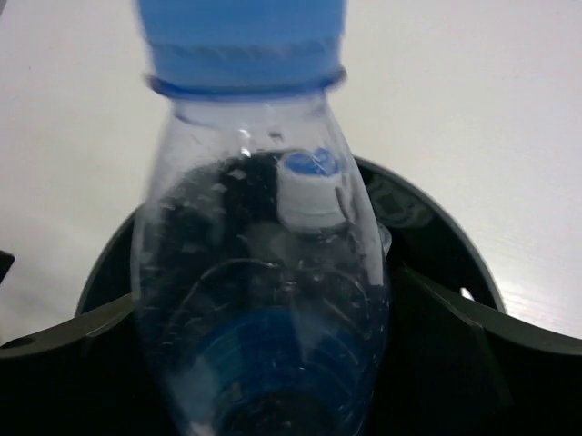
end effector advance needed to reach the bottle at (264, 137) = 273 millimetres.
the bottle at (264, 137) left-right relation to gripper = Left.
